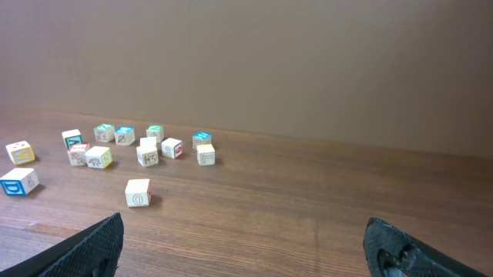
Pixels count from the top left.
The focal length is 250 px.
After the wrist spins the camera half a turn around its viewing axis, where would the oval-marked cube @ x=138, y=191 be relative to the blue-trimmed cube @ x=16, y=182: left or right? Format: JSON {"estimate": "left"}
If you were moving the blue-trimmed cube @ x=16, y=182 instead, would you move it right or left, as the camera sees it, to put it dead centre? Format: JSON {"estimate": "right"}
